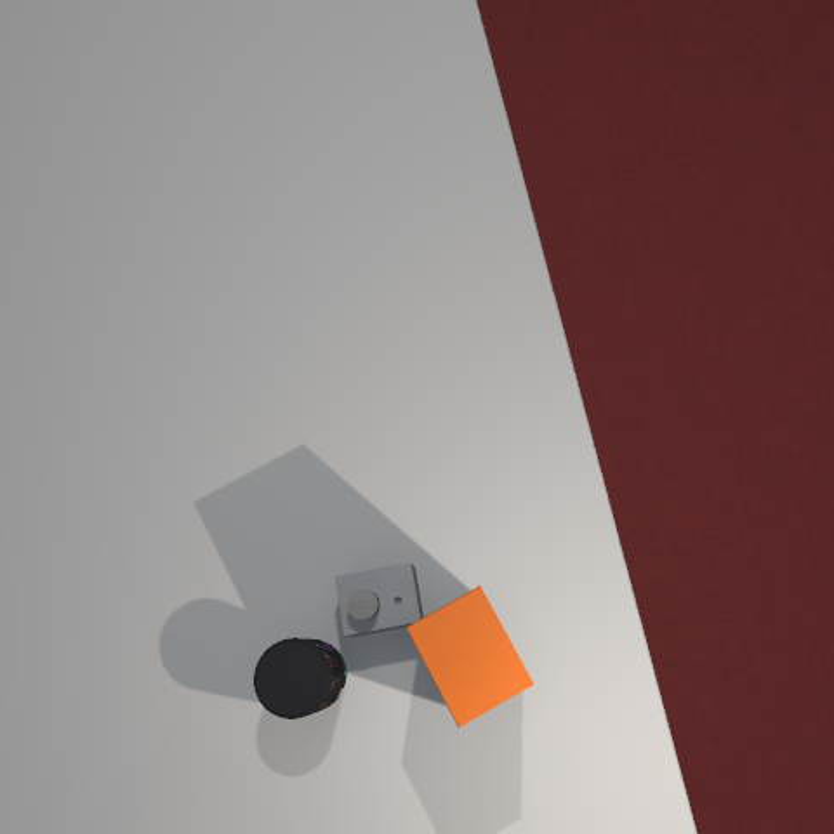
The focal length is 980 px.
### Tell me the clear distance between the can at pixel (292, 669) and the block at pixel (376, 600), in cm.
Approximately 2.0 cm

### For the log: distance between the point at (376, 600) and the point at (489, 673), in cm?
Approximately 18.4 cm

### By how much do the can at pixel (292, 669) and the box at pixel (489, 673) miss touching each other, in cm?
Approximately 8.6 cm

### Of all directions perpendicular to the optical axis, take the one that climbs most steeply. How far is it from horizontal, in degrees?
Approximately 14 deg

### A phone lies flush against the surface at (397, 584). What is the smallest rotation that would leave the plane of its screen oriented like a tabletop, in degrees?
Approximately 0 deg

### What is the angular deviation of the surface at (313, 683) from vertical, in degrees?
Approximately 90 deg

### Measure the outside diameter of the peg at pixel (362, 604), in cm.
Approximately 3.0 cm

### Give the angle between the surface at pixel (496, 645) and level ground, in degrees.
Approximately 0 deg

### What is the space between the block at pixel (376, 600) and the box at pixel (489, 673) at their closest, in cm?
Approximately 0.6 cm

